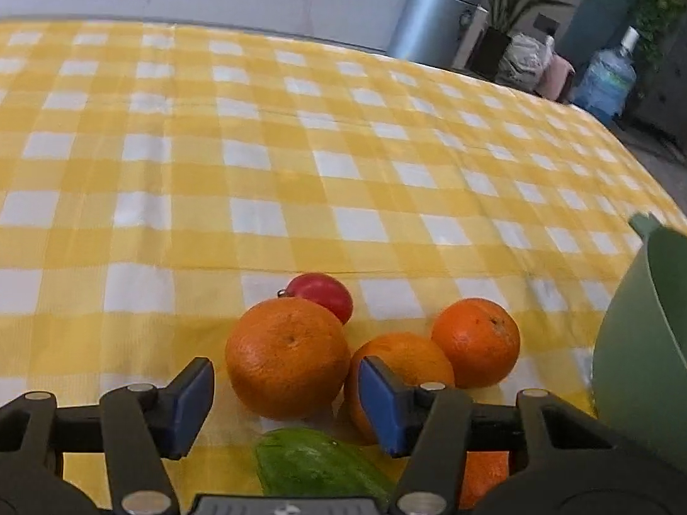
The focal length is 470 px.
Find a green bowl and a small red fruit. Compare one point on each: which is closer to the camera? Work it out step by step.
Green bowl: at (677, 313), depth ≈ 25.3 cm
Small red fruit: at (320, 285), depth ≈ 20.2 cm
Comparison: 20.2 < 25.3
Answer: small red fruit
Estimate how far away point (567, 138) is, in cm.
50.4
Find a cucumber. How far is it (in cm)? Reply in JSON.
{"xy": [296, 461], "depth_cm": 13.8}
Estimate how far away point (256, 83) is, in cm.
36.5
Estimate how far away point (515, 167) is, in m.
0.390
